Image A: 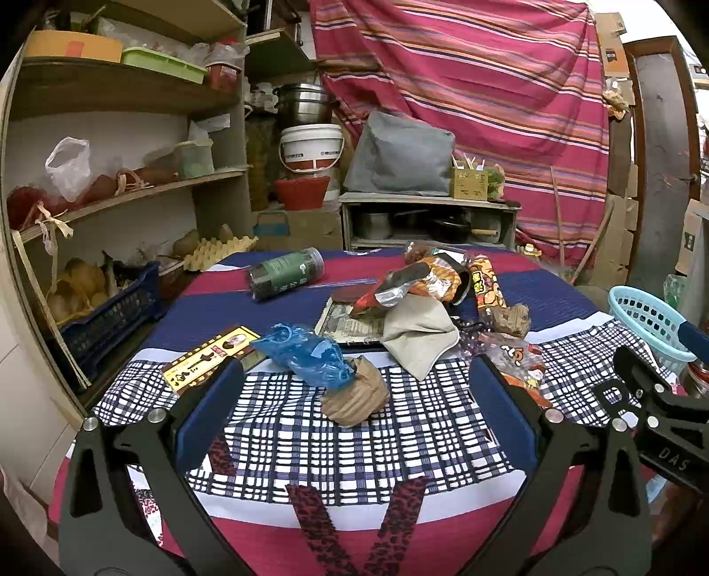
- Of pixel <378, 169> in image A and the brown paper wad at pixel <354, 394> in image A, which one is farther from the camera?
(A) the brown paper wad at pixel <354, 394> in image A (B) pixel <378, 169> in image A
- B
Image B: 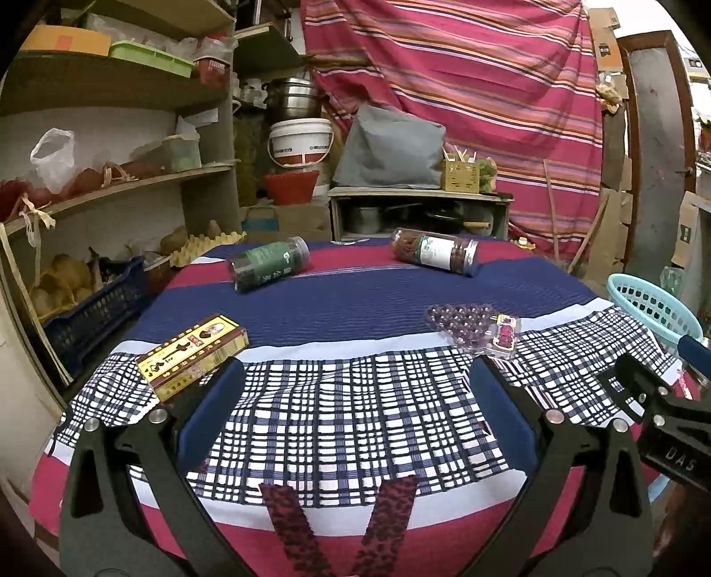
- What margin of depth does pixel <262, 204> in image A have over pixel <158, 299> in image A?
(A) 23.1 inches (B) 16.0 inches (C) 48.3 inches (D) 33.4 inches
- A
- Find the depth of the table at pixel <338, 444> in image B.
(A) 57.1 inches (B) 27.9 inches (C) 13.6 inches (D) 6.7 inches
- D
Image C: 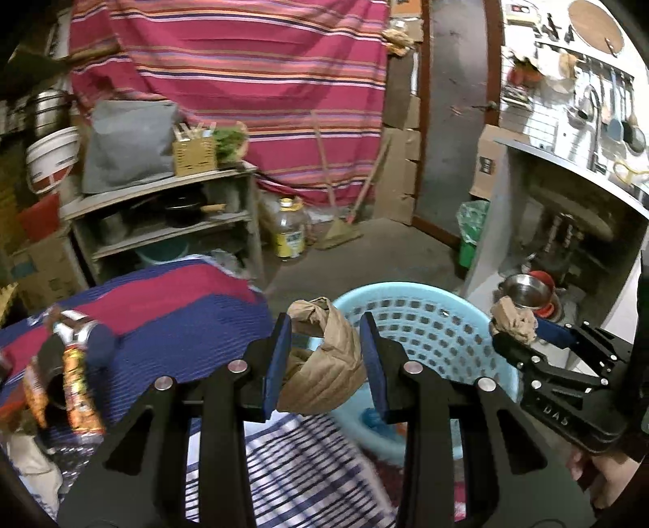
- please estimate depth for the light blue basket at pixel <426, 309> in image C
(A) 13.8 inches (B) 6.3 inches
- A
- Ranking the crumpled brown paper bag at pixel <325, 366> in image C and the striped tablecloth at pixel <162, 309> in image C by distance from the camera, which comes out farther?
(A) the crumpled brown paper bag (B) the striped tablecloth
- B
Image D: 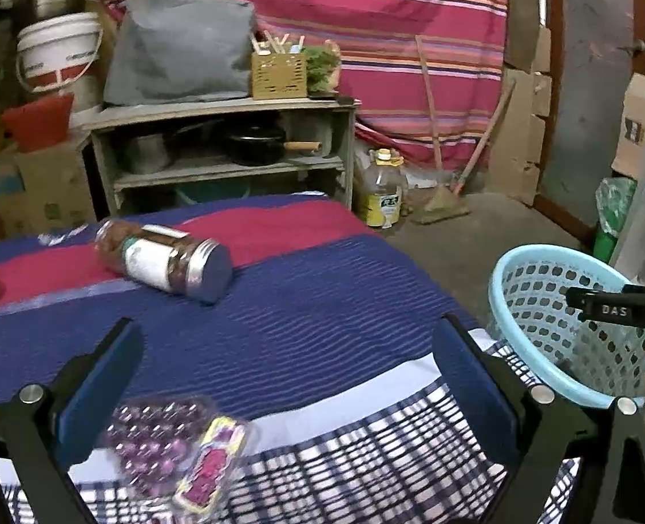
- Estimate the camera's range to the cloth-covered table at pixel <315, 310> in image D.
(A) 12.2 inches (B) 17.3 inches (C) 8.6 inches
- A
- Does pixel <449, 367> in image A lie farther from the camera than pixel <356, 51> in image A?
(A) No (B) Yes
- A
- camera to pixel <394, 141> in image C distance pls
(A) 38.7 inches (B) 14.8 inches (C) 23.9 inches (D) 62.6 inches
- D
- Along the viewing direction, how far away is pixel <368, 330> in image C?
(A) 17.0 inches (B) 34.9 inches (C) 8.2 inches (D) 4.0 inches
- D
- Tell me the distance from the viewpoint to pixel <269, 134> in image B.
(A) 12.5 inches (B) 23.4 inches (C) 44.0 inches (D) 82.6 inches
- C
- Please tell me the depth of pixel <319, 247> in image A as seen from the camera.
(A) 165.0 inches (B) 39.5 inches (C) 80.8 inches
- B
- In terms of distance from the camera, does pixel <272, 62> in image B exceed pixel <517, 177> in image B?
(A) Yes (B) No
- B
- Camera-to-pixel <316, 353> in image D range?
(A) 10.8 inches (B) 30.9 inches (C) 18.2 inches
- A
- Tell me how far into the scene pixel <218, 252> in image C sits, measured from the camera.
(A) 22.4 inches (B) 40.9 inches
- B
